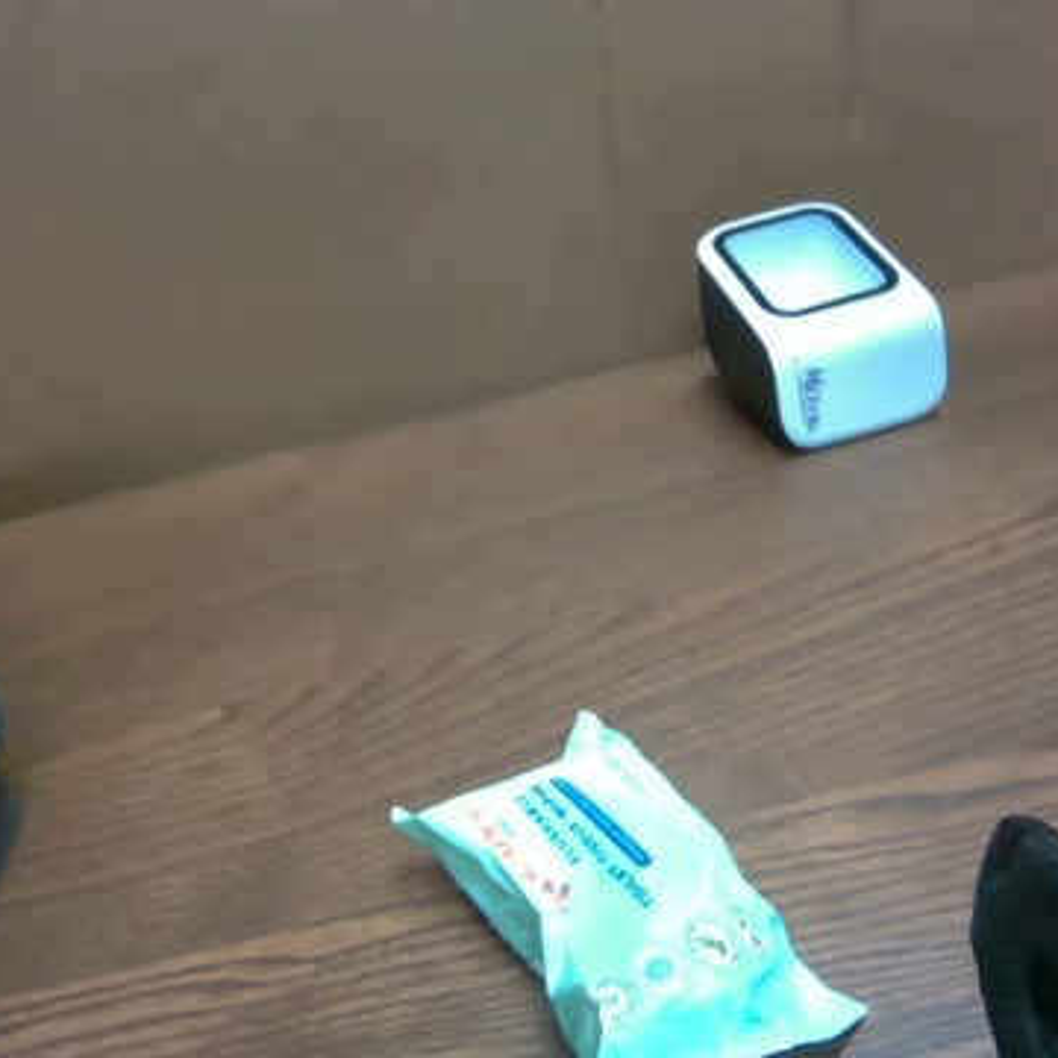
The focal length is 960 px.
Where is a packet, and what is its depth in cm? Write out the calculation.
Location: (583, 853)
Edge pixels: (548, 987), (721, 842)
Size in pixels = sqrt((721 - 548)^2 + (987 - 842)^2) = 226 px
Physical size: about 5.9 cm
Distance from the camera = focal length * physical size / size in pixels = 960 * 5.9 / 226 = 25.1 cm
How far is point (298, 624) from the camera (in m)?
0.45
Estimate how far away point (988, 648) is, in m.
0.34
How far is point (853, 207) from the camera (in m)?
0.59
